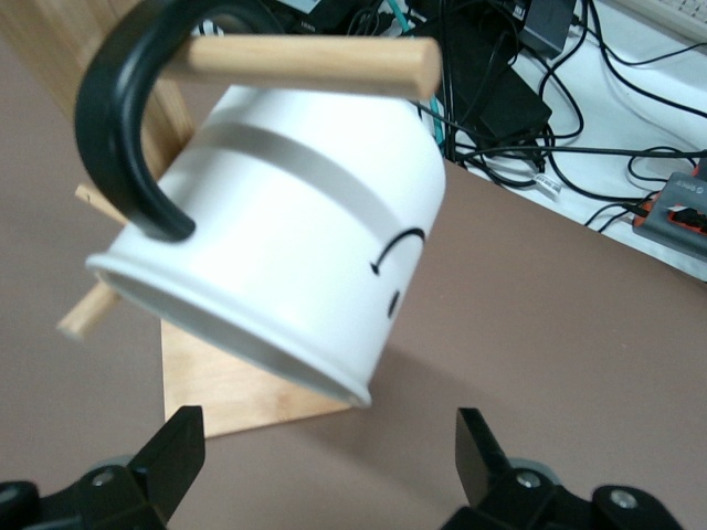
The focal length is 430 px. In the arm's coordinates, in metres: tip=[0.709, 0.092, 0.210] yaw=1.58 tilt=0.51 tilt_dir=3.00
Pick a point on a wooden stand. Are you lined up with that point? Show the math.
Wooden stand: pixel (55, 35)
Spot straight below the gripper: (326, 445)
Error right in the picture ≈ -0.060 m
Error up in the picture ≈ 0.075 m
Picture right, in the arm's axes = (cos(yaw), sin(yaw)) = (cos(1.58), sin(1.58)) = (-0.009, 1.000)
Picture up, in the arm's axes = (-sin(yaw), cos(yaw)) = (-1.000, -0.009)
Move = error right × picture right + error up × picture up = -0.060 × (-0.009, 1.000) + 0.075 × (-1.000, -0.009) = (-0.074, -0.061) m
Goal = tip + move = (0.709, 0.092) + (-0.074, -0.061) = (0.635, 0.031) m
Distance to move = √((-0.074)² + (-0.061)²) = 0.096 m
Lined up (within 0.02 m)? 0.096 ≥ 0.02, so no
